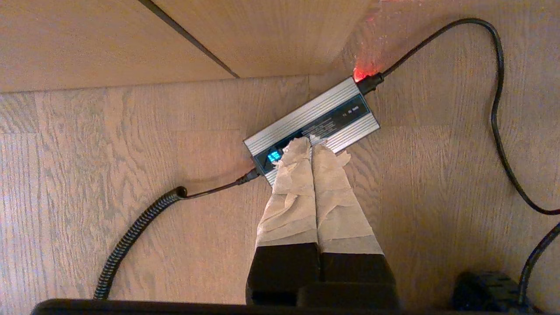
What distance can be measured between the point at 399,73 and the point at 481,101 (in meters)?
0.16

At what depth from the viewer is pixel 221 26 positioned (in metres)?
0.24

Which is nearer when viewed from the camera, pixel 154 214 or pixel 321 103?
pixel 321 103

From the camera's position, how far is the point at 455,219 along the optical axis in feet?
1.83

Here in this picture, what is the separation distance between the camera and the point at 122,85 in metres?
0.52

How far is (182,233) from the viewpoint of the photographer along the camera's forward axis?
1.902ft

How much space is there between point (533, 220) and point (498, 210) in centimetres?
7.4

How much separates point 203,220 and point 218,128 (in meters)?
0.19

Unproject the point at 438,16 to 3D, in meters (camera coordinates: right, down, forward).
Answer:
(0.286, -0.262, 0.509)

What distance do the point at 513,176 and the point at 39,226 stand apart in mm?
958

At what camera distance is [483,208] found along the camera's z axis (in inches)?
21.83

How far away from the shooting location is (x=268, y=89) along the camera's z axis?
535 millimetres

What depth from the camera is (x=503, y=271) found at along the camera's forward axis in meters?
0.57

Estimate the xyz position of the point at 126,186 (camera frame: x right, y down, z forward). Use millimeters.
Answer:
(-311, 50, 570)

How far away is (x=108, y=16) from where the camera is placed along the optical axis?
21.7cm

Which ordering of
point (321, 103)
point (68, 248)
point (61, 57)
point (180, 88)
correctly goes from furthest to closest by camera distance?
point (68, 248)
point (180, 88)
point (321, 103)
point (61, 57)

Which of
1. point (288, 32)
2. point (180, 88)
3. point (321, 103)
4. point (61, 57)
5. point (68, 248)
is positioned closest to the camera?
point (288, 32)

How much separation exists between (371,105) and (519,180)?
326 mm

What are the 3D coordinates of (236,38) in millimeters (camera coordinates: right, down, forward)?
(-43, -122, 280)

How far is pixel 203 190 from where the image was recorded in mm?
566

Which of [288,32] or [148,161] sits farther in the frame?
[148,161]

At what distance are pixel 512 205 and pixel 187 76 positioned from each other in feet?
2.15
